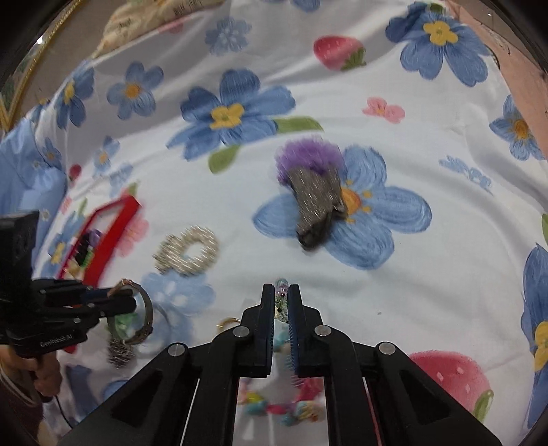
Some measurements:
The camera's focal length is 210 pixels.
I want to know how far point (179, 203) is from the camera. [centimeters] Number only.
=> 27.6
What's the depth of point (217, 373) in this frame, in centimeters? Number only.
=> 5.5
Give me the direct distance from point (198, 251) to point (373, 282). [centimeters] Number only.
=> 17.3
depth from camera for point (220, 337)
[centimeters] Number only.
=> 7.3
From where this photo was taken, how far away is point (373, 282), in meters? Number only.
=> 0.151
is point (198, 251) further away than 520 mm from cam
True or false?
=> False.
